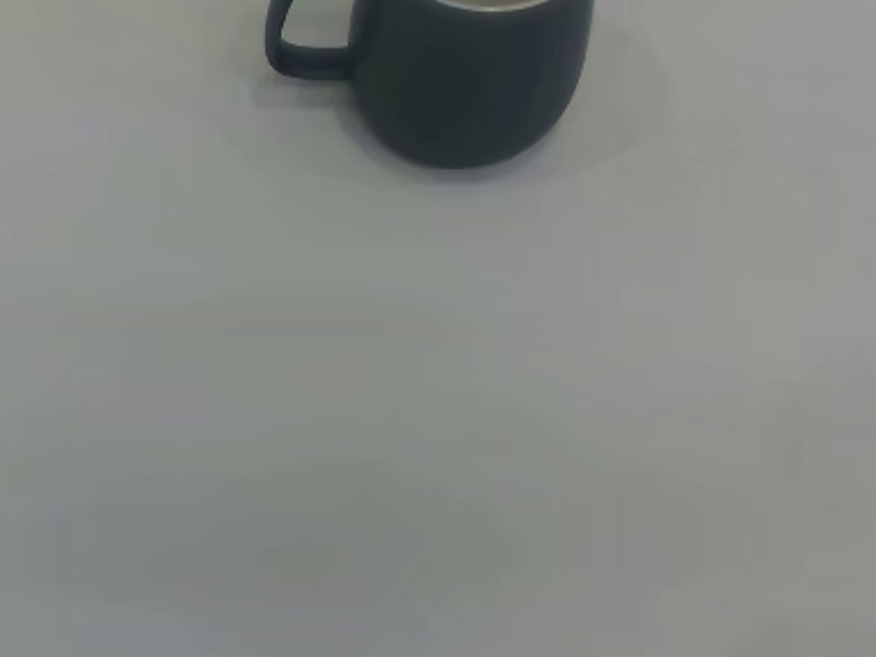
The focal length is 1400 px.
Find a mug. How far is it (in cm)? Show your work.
Location: (460, 60)
Edges: (266, 41), (586, 41)
Size in the image = 586 - 266 = 320 px
True size ≈ 12.5 cm
Distance = focal length × true size / size in the image = 1400 × 12.5 / 320 = 54.7 cm
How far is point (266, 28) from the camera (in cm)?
55.9
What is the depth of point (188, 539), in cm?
49.2
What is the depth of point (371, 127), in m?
0.565
